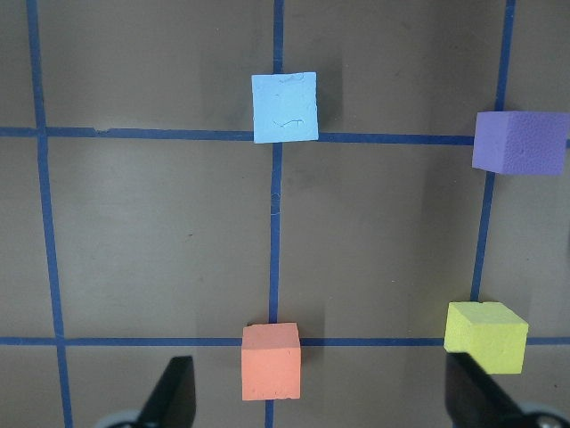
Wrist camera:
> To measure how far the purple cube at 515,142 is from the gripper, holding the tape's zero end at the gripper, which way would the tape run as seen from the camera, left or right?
right
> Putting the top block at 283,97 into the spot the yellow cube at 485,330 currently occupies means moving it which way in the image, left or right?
right
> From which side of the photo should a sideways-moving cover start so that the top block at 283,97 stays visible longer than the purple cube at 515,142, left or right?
right
